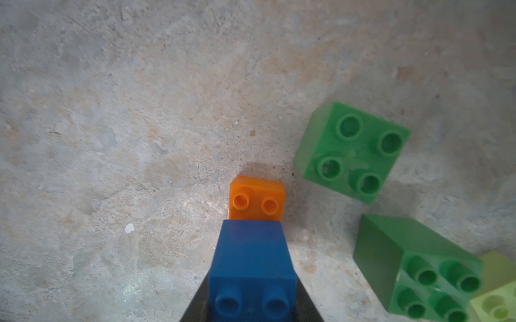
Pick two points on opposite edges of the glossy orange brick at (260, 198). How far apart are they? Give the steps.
Real size ≈ 3.1 cm
Edge pixels: (229, 196), (284, 201)
Apparent size = √((284 - 229)² + (201 - 196)²) = 55 px
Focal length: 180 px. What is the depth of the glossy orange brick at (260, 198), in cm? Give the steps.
Distance = focal length × real size / apparent size = 180 × 3.1 / 55 = 10.1 cm
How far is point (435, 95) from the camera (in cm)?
9.8
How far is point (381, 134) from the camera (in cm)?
6.9
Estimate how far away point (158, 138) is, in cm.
12.3
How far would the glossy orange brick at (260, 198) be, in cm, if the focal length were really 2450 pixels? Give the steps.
Distance = focal length × real size / apparent size = 2450 × 3.1 / 55 = 138.1 cm
